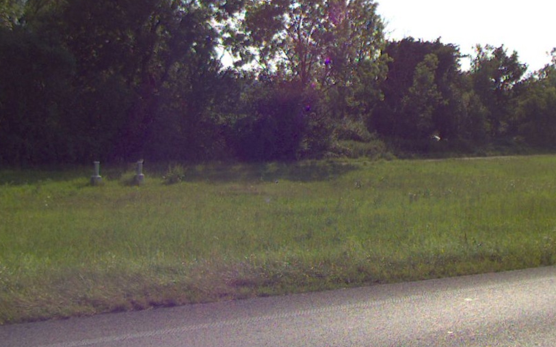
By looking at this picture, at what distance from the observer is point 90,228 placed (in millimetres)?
13484

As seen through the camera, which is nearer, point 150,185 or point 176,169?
point 150,185

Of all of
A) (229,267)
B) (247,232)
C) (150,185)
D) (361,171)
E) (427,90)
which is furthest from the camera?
(427,90)

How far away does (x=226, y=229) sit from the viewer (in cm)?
1397

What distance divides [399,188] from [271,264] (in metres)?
19.9

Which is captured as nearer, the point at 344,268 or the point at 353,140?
the point at 344,268

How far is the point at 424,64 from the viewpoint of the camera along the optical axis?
62635 mm

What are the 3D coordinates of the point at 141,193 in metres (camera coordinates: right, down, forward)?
(-4.50, 0.62, 22.24)

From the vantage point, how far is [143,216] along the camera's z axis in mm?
15990

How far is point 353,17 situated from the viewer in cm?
4777

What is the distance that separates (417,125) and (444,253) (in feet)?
206

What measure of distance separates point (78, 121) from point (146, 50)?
825 cm

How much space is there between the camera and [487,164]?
151 feet

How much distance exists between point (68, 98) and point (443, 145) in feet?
123

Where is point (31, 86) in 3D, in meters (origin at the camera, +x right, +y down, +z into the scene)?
(-12.15, -4.14, 33.25)

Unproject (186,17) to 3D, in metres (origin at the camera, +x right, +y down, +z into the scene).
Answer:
(-5.30, -8.67, 38.69)

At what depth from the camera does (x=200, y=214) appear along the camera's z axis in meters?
16.8

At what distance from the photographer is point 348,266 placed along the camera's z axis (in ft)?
27.8

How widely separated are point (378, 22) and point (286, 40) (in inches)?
287

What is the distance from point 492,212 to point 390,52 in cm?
4760

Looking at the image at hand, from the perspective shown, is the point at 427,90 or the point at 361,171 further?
the point at 427,90

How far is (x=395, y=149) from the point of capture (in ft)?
182

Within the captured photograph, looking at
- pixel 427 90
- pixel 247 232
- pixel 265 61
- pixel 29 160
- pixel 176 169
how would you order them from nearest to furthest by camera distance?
pixel 247 232 → pixel 176 169 → pixel 29 160 → pixel 265 61 → pixel 427 90
